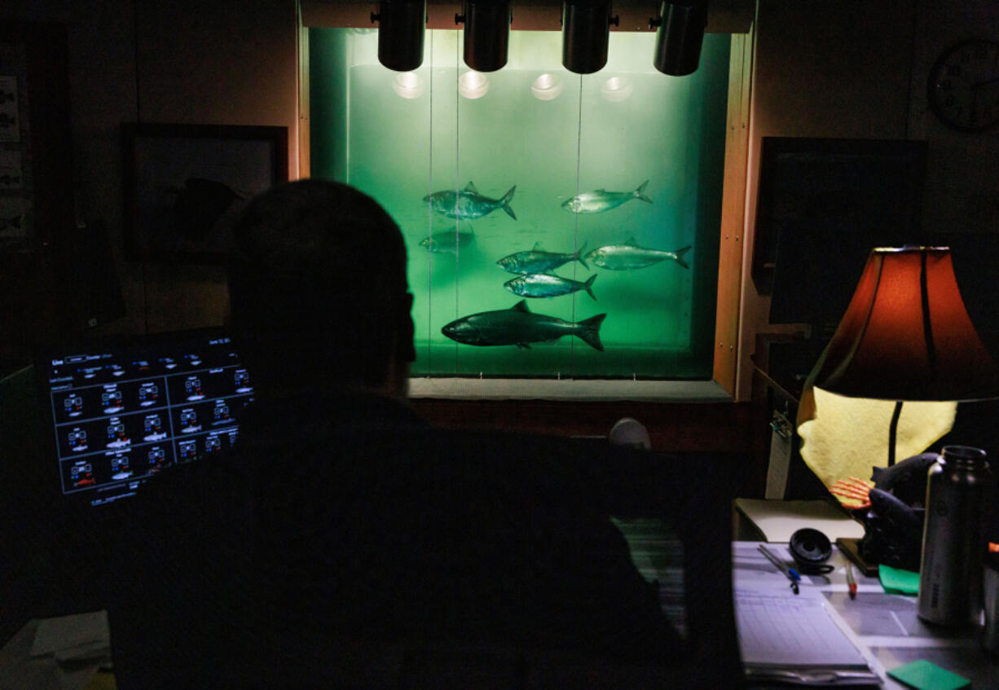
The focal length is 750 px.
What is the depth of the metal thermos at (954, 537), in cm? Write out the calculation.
Opposite edges: (961, 446), (947, 630)
Physical span across the view ~ 30.7 cm
Span in pixels = sqrt((961 - 947)**2 + (630 - 446)**2) = 185 px
Depth = focal length * physical span / span in pixels = 750 * 30.7 / 185 = 124.5 cm
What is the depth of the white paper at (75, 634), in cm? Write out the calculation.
Opposite edges: (33, 641), (108, 629)
Physical span across the view ~ 11.8 cm
Span in pixels = sqrt((108 - 33)**2 + (641 - 629)**2) = 76 px
Depth = focal length * physical span / span in pixels = 750 * 11.8 / 76 = 116.4 cm
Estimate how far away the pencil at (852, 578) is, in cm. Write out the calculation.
Opposite edges: (848, 561), (854, 598)
Physical span across the view ~ 7.1 cm
Span in pixels = sqrt((854 - 848)**2 + (598 - 561)**2) = 37 px
Depth = focal length * physical span / span in pixels = 750 * 7.1 / 37 = 143.9 cm
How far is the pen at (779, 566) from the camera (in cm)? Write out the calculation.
Opposite edges: (759, 545), (799, 593)
Physical span across the view ~ 12.0 cm
Span in pixels = sqrt((799 - 759)**2 + (593 - 545)**2) = 62 px
Depth = focal length * physical span / span in pixels = 750 * 12.0 / 62 = 145.2 cm
